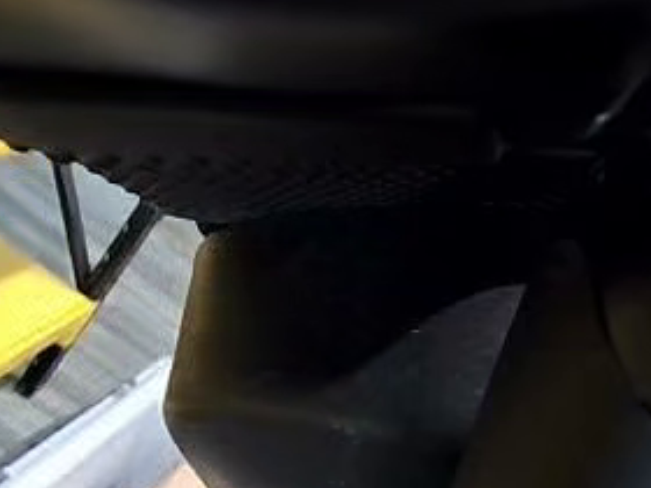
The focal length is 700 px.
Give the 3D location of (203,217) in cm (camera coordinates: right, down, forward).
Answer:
(-1.4, -0.3, 8.6)

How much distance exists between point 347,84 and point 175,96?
0.048ft

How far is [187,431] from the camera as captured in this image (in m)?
0.098

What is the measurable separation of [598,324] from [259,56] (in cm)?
3.3

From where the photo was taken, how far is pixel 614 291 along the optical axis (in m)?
0.052

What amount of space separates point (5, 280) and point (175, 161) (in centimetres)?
86.2

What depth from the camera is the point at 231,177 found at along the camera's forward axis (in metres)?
0.075

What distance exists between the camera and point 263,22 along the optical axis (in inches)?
2.20

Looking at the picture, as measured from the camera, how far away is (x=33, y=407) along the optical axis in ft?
3.007

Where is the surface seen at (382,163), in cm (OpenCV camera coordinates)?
(0.5, -0.7, 6.6)

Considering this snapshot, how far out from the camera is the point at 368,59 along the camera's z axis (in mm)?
57

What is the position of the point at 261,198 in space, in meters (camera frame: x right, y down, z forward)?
(-0.007, -0.004, 0.079)

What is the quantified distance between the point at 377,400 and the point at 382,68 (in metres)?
0.041

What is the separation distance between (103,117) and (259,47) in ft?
0.055

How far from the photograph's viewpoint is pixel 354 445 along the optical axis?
3.34 inches

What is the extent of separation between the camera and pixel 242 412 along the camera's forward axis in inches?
3.59

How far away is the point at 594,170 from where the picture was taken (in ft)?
0.206
